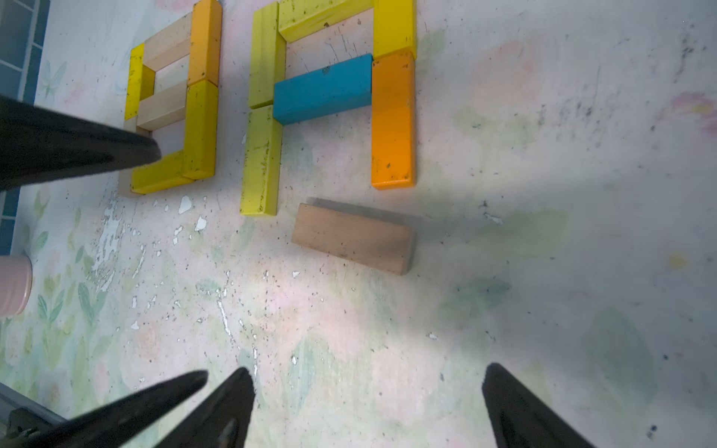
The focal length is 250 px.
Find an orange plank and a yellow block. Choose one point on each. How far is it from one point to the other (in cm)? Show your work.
Orange plank: pixel (394, 69), depth: about 17.9 cm
Yellow block: pixel (262, 156), depth: about 21.9 cm
Offset across the image: about 11.9 cm
Depth offset = 21.9 - 17.9 = 4.0 cm
Distance = sqrt(offset across the image^2 + depth offset^2) = sqrt(11.9^2 + 4.0^2) = 12.6 cm
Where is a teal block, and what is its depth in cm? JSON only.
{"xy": [329, 90], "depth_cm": 19.8}
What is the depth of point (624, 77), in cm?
13.9
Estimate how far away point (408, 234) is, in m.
0.169
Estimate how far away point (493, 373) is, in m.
0.088
